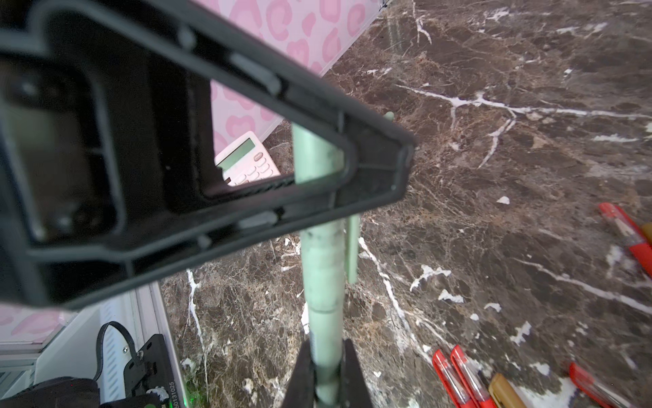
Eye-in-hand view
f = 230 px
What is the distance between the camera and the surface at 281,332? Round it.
28 centimeters.
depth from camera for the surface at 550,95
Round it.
26 centimeters.
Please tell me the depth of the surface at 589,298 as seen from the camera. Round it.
19 centimeters.
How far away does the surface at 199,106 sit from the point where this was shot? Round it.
7 centimeters.
